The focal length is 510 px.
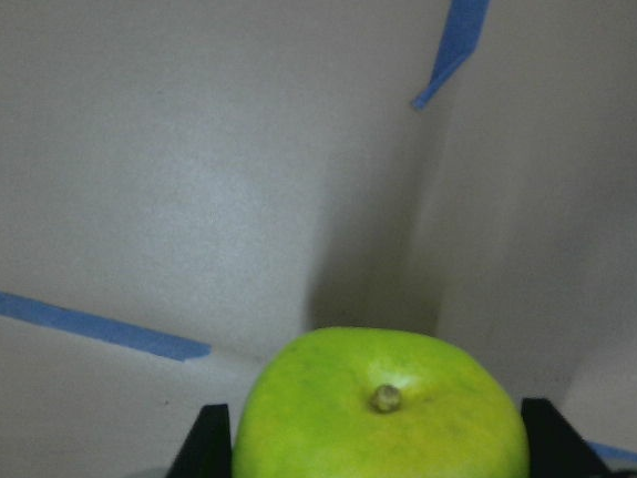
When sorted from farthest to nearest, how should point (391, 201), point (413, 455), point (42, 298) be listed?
point (42, 298) > point (391, 201) > point (413, 455)

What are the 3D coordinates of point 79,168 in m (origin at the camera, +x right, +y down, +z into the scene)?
(-0.078, -0.023, 0.169)

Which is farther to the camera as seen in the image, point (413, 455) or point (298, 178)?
point (298, 178)

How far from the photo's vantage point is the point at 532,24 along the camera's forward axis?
0.133 meters

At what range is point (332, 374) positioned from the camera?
0.437 feet

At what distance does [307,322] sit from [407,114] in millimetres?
76

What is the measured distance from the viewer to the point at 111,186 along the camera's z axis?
170 mm

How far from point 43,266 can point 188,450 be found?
3.90 inches

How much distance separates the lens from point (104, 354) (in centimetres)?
19.4

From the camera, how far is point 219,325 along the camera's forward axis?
0.181 meters

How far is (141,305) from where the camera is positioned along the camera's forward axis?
184mm

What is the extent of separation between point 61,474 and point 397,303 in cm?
16.2

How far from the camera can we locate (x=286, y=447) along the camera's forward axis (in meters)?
0.118

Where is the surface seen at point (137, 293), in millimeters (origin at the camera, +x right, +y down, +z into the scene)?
(-63, 19, 182)

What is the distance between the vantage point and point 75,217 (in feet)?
0.577

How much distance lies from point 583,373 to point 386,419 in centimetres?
8.2

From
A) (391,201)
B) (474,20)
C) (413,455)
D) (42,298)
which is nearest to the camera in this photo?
(413,455)

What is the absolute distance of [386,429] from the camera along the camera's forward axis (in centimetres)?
11.9

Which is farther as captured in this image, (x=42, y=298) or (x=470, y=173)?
(x=42, y=298)

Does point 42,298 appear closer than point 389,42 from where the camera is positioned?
No

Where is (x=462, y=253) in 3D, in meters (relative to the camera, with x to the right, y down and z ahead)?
(0.044, 0.004, 0.158)

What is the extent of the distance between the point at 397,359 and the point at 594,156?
0.079 m

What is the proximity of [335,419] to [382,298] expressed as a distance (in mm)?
55
